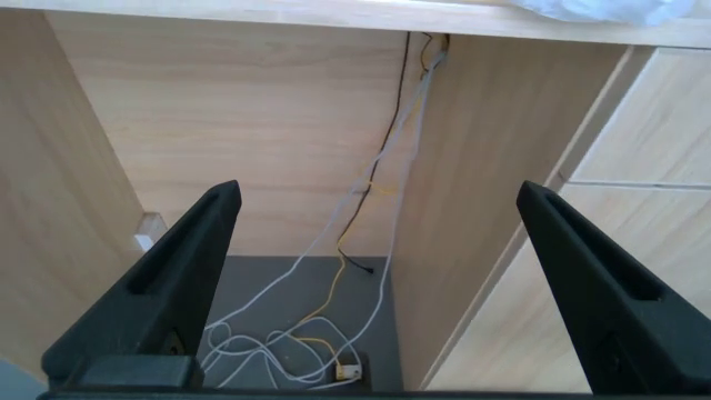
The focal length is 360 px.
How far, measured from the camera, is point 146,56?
0.709 metres

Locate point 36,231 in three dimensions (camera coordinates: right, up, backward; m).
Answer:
(-0.568, -0.030, -0.664)

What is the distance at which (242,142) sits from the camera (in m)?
0.862

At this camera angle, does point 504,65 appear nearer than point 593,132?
No

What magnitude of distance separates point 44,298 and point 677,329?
899 millimetres

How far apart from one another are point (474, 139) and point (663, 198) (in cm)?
23.5

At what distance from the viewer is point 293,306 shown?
1.085 m

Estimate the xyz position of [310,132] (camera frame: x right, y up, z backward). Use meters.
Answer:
(-0.099, 0.184, -0.848)

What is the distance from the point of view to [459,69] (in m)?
0.609

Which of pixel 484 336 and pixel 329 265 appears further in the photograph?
pixel 329 265

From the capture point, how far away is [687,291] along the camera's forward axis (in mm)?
586

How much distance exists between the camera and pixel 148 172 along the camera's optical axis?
0.920 m

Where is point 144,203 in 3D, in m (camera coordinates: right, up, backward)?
(-0.564, 0.027, -1.000)

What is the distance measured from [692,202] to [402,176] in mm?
595

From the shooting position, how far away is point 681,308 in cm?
8.0

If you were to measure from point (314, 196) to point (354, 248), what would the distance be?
0.840 feet

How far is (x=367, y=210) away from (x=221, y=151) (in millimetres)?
412

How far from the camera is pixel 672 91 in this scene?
29.9cm

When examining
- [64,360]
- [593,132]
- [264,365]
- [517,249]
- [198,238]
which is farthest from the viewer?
[264,365]

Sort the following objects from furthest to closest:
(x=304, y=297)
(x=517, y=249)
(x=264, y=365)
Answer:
(x=304, y=297)
(x=264, y=365)
(x=517, y=249)

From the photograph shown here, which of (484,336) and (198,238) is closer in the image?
(198,238)

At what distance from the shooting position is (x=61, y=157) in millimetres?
704

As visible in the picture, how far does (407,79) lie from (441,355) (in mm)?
541
